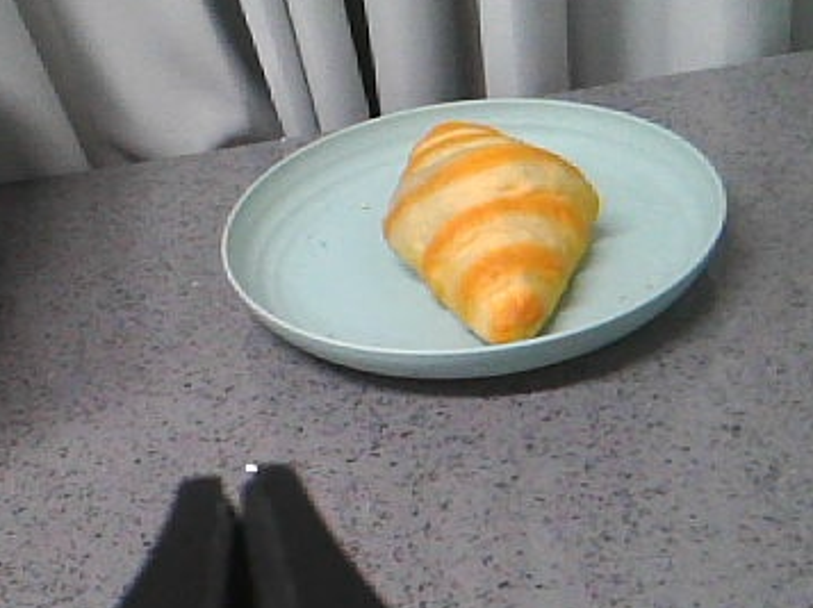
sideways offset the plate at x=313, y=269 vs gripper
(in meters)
right by 0.034 m

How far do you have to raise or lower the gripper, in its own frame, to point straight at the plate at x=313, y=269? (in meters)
down by 0.105 m

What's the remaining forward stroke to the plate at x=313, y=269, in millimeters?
348 mm

